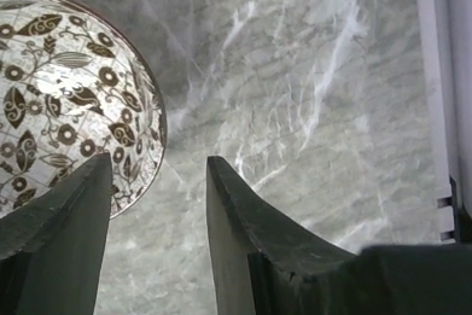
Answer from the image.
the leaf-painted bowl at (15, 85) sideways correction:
0.076 m to the left
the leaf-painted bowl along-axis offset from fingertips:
0.082 m
